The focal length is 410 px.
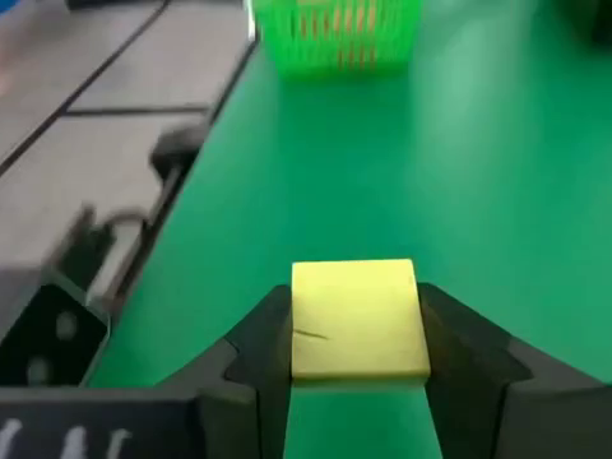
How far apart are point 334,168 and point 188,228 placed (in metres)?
0.083

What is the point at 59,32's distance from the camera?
2.800 m

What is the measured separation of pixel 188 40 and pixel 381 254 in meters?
2.517

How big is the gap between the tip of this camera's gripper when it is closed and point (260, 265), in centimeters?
8.4

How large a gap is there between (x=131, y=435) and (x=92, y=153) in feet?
6.371

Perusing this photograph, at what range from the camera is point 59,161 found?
174.3cm

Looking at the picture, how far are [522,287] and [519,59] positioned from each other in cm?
17.4

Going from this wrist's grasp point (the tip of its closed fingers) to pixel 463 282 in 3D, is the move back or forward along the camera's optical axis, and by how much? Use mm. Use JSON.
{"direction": "forward", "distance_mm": 56}

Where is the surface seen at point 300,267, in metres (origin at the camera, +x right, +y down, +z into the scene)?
(-0.001, 0.010, 0.105)

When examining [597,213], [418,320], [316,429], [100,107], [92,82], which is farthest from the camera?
[92,82]

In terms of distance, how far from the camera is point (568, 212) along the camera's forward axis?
0.586ft

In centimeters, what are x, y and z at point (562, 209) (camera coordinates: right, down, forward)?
(11.3, -0.9, 18.0)

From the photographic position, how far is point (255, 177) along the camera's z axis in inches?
8.91

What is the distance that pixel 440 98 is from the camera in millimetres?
247

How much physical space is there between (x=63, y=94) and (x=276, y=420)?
8.399 ft

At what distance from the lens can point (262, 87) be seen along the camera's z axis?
288 mm

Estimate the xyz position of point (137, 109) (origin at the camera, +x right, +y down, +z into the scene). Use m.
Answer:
(-0.784, -0.558, 1.910)

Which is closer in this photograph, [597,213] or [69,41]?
[597,213]

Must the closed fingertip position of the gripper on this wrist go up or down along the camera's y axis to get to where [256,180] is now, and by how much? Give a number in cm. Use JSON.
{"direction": "up", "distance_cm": 4.6}

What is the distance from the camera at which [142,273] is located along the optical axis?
0.642 feet

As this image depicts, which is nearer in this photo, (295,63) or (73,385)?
(73,385)

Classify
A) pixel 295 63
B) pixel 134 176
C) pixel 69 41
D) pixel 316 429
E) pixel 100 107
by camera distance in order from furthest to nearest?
1. pixel 69 41
2. pixel 100 107
3. pixel 134 176
4. pixel 295 63
5. pixel 316 429

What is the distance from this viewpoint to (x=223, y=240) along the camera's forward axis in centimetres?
20.0

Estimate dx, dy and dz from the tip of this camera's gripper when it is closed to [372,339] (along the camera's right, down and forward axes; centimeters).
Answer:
(0.4, 0.6, -1.7)

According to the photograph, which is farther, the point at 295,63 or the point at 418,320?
the point at 295,63

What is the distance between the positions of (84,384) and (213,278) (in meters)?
0.064

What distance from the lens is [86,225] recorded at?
180 mm
